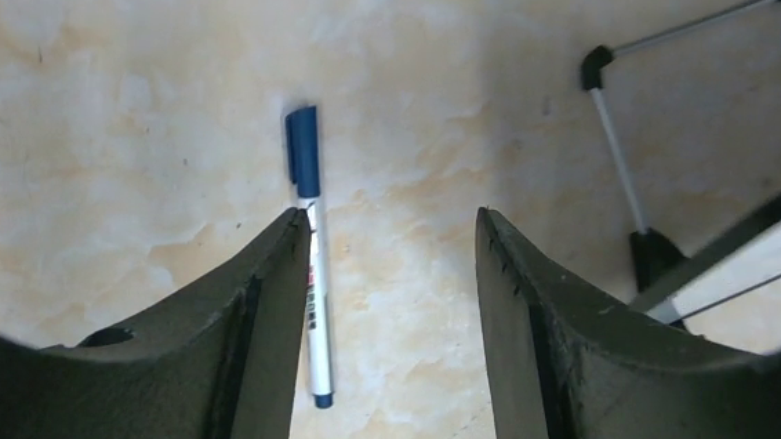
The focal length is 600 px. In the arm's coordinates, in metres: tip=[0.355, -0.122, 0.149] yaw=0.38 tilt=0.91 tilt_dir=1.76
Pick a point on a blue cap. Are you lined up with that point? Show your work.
Blue cap: pixel (302, 119)
Spot straight below the gripper: (321, 191)
Gap right in the image ~ -0.009 m
Gap up in the image ~ 0.034 m
Image right, in the arm's axes = (cos(yaw), sin(yaw)) = (cos(0.38), sin(0.38)) = (0.929, 0.371)
Image up, in the arm's axes = (-sin(yaw), cos(yaw)) = (-0.371, 0.929)
Move = gap right * image right + gap up * image up = -0.009 * (0.929, 0.371) + 0.034 * (-0.371, 0.929) = (-0.021, 0.028) m
Goal = tip + move = (0.355, -0.122) + (-0.021, 0.028) = (0.334, -0.094) m
Length of the move = sqrt((-0.021)**2 + 0.028**2) = 0.035 m
Lined up (within 0.02 m)? 0.035 >= 0.02, so no
